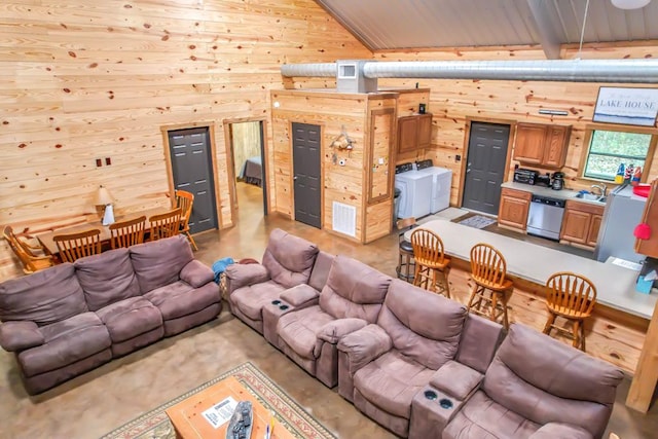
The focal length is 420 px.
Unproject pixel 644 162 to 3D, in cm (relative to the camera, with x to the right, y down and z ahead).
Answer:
(506, -91, 678)

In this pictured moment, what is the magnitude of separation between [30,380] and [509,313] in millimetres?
4986

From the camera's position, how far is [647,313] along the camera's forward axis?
374 centimetres

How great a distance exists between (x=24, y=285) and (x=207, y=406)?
2531 millimetres

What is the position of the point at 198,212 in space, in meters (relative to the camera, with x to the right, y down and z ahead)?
(-2.42, -0.13, 7.84)

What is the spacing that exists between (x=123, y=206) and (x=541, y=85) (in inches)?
295

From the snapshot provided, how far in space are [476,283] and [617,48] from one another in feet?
15.8

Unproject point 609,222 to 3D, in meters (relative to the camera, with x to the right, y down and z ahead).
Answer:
(4.08, 0.04, 6.14)

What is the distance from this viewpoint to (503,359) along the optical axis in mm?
3395

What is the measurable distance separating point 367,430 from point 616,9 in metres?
6.38

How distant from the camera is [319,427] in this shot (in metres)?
3.65

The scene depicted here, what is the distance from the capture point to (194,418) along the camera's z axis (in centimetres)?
322

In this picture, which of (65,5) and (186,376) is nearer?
(186,376)

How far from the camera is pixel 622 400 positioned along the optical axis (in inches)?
156

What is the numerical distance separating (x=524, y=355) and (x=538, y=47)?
20.4ft

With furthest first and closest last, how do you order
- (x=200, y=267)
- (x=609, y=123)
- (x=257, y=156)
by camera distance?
(x=257, y=156)
(x=609, y=123)
(x=200, y=267)

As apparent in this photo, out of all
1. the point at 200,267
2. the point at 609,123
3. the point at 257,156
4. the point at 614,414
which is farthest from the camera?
the point at 257,156

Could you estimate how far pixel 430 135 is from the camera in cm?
927

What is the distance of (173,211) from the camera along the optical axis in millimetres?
6387

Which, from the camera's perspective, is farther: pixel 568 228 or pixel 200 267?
pixel 568 228

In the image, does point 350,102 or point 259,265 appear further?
point 350,102

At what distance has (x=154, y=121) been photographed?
6891 millimetres

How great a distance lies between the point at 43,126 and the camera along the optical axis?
5.86 m
